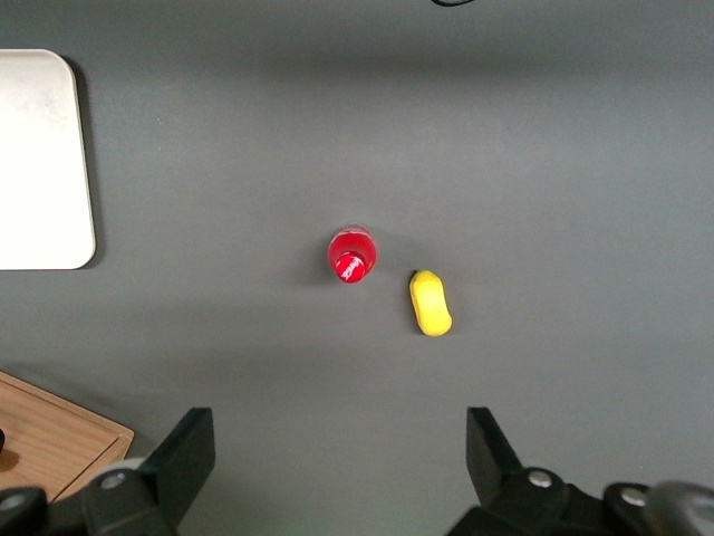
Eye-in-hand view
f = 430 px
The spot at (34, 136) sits 0.536 m from the camera.
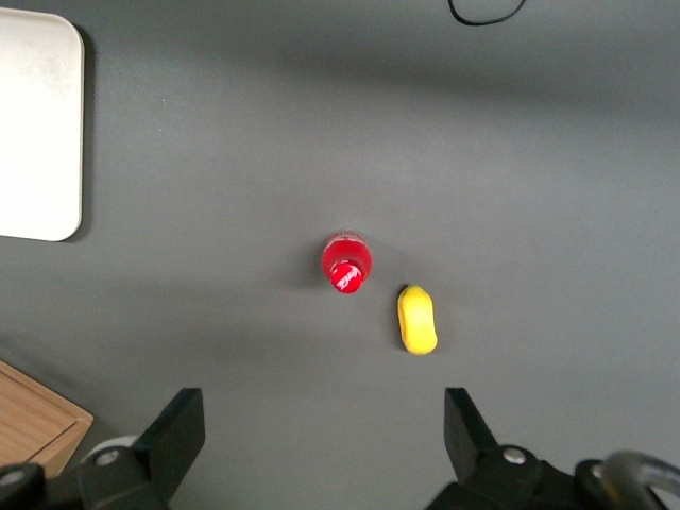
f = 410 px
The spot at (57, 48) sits 0.487 m from the camera.
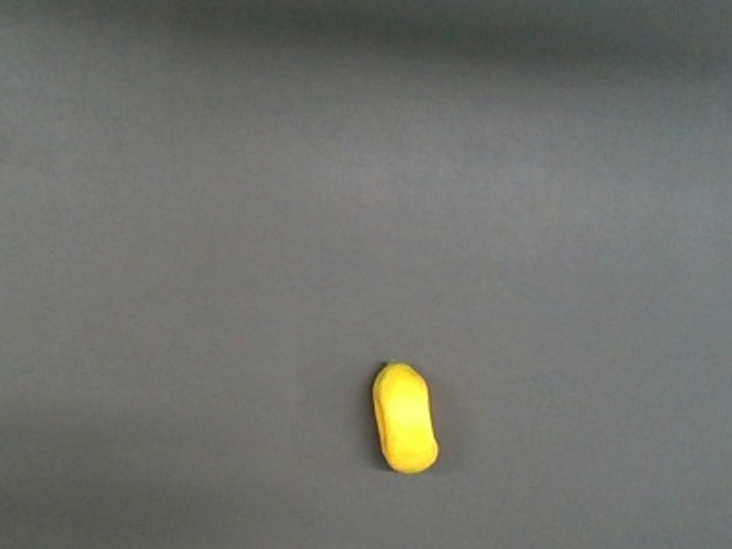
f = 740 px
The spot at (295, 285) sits 0.586 m from the camera.
